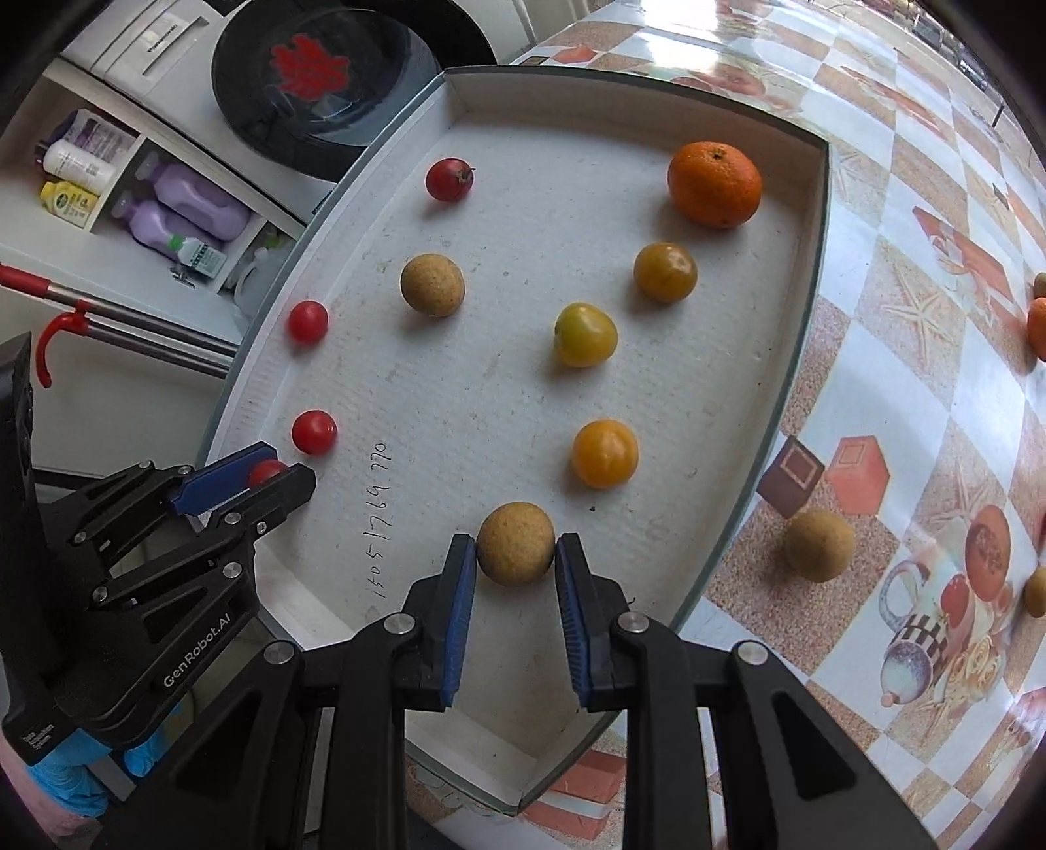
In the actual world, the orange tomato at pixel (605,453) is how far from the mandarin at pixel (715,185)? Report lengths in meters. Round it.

0.11

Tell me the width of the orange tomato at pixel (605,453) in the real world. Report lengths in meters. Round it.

0.02

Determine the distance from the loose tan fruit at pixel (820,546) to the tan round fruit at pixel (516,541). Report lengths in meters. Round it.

0.10

